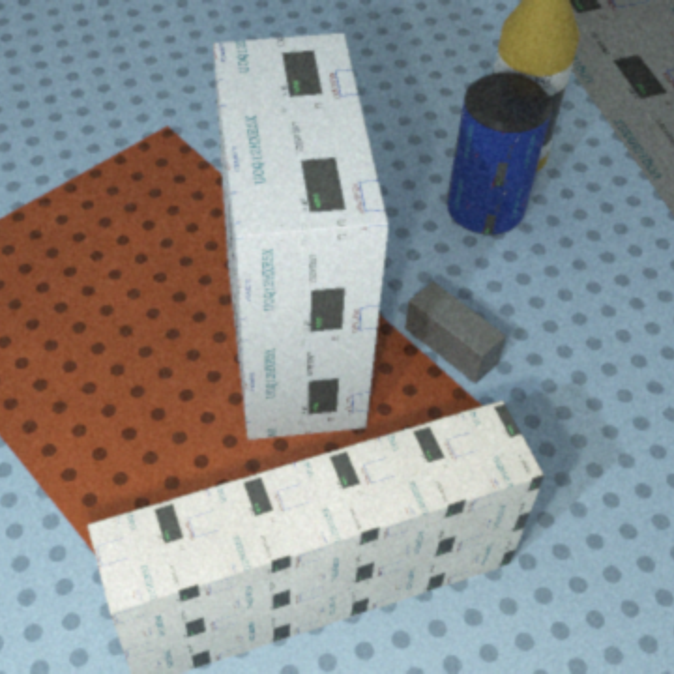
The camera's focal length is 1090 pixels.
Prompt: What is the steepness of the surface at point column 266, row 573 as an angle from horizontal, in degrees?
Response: 89

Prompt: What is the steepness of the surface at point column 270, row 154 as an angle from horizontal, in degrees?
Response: 0

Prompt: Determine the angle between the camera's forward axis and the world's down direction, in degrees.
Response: 36

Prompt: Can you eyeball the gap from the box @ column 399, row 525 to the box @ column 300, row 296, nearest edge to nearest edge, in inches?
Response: 3.0

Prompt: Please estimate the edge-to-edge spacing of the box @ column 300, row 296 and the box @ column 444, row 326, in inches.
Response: 1.7

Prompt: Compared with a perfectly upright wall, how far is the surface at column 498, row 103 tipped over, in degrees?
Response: 90

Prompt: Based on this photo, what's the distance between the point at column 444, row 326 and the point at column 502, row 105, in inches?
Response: 6.8

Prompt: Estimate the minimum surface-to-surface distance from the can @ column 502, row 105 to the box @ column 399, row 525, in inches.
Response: 9.5

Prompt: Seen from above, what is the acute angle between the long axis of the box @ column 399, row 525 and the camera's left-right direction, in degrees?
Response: 20

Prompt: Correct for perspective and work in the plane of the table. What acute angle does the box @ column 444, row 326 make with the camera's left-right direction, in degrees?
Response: 45

